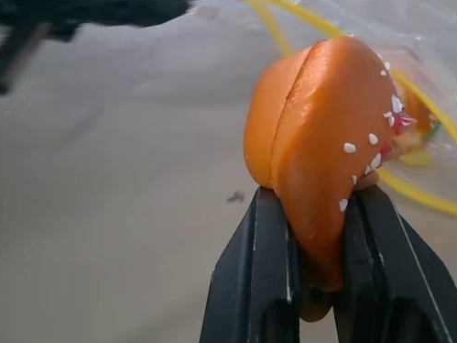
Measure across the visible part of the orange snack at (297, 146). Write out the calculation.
True size ≈ 2.9 cm
Edges: (246, 124), (366, 175)
Size in the image = √((366 − 246)² + (175 − 124)²) = 130 px
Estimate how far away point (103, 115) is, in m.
0.246
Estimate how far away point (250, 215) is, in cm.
7.0
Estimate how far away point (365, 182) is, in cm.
7.8
